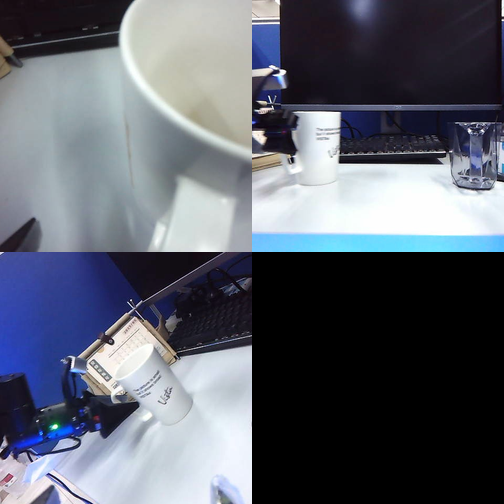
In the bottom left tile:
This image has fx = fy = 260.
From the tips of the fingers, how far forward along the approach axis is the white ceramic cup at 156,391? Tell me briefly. Approx. 27.9 centimeters.
